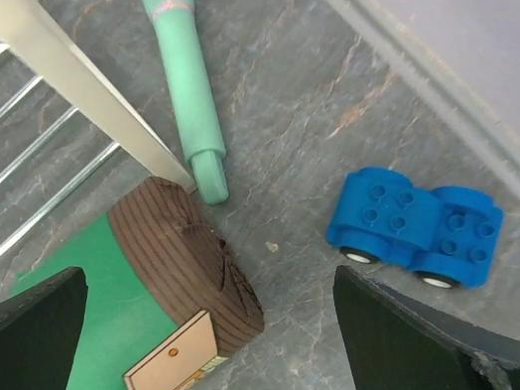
- In image terms, which way, right or left, should the gripper shift to go from the blue toy car over to the mint-green tube?
- Left
- Suppose the mint-green tube is pushed on its left side, camera view. Does it slide toward the blue toy car?
- Yes
